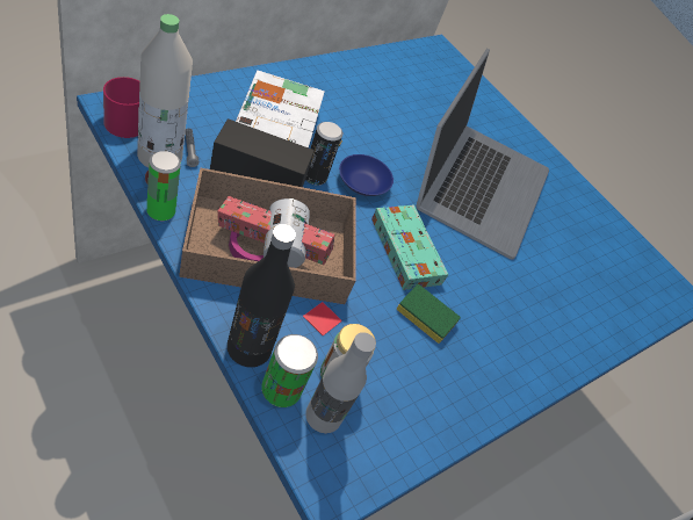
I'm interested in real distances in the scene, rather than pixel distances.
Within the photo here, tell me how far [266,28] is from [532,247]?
79.2cm

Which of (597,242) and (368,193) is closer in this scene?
(368,193)

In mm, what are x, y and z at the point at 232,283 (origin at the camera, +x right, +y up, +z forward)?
(-201, -42, 1163)

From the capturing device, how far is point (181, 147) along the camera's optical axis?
128.1 centimetres

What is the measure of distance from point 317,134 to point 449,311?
423 mm

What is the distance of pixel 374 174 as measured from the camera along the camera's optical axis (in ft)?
4.707

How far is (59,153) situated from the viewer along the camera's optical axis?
2.058 m

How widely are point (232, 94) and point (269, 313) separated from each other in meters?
0.707

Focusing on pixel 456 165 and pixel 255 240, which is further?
pixel 456 165

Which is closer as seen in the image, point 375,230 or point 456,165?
point 375,230

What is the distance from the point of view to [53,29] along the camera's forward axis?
2.410 meters

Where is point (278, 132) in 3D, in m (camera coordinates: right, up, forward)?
(-0.141, 0.261, 1.350)

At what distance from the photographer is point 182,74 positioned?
1.128m

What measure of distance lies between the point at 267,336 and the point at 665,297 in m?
0.917

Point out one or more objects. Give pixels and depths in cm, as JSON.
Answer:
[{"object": "laptop", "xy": [479, 179], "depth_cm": 151.0}, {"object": "can", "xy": [324, 152], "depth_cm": 130.2}, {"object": "box", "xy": [260, 225], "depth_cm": 116.8}]

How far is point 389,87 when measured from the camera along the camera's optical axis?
165.7 centimetres

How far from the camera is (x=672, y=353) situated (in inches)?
88.15

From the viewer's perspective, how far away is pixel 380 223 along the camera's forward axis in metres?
1.325
